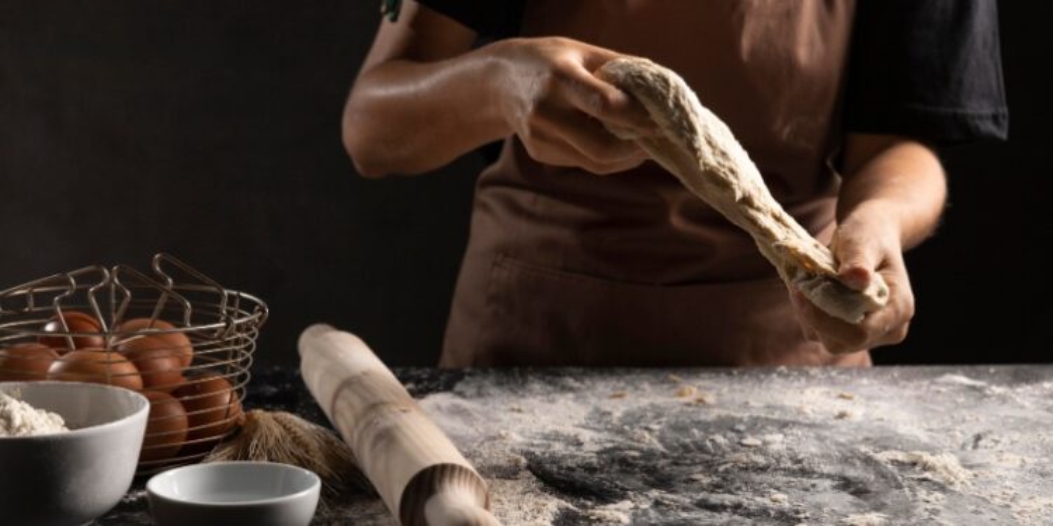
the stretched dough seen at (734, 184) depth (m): 1.4
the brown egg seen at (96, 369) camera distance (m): 1.4
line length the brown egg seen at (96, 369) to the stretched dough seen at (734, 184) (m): 0.4
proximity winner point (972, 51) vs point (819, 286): point (819, 286)
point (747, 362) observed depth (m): 1.8
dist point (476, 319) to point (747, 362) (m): 0.2
